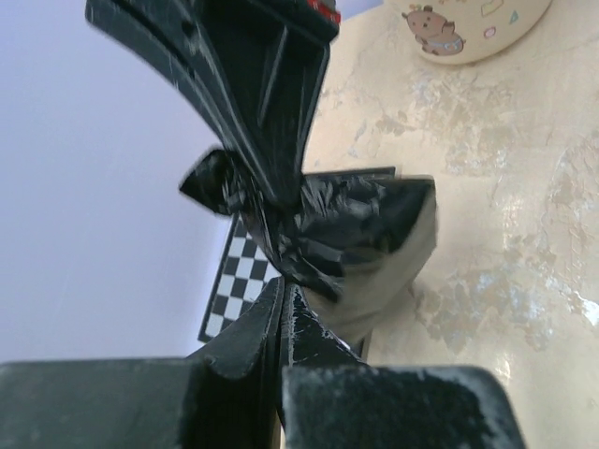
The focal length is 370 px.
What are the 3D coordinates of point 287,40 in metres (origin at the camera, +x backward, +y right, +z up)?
(-0.167, -0.008, 0.086)

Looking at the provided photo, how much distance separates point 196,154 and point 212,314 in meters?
0.307

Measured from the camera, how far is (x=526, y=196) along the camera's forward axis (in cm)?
42.8

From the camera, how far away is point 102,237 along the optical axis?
0.568 m

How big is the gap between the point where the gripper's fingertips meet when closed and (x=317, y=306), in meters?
0.052

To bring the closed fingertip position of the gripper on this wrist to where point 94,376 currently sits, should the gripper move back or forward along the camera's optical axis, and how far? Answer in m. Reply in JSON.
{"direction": "back", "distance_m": 0.115}

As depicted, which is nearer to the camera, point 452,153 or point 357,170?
point 452,153

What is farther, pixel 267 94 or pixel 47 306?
pixel 47 306

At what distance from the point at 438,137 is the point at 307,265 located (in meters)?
0.423

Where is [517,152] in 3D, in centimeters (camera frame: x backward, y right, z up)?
(-45.3, 26.5, 9.3)

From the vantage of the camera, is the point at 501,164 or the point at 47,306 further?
the point at 47,306

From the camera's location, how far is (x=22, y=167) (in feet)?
1.611

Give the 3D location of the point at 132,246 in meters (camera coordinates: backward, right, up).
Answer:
(-0.605, -0.288, -0.032)

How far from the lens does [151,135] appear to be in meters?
0.638

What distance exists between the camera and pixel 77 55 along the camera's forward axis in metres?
0.548

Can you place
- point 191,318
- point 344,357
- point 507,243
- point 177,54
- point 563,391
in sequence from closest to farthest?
point 344,357, point 177,54, point 563,391, point 507,243, point 191,318

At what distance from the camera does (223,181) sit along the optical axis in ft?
0.578

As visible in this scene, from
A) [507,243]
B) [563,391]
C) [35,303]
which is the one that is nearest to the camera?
[563,391]

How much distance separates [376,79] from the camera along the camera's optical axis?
2.095 ft

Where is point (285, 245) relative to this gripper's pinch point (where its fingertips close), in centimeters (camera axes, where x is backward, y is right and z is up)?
(-2.6, -0.1, 1.6)

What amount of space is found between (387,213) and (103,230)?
53.1cm

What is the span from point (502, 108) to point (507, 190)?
0.123 m

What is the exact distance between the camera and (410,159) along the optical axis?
540 mm

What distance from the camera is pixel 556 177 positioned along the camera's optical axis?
417 millimetres

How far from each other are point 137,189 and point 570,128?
62.9cm

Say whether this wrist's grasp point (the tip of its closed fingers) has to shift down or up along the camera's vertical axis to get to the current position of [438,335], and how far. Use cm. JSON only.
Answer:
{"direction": "down", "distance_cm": 10.4}

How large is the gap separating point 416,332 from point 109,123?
558 mm
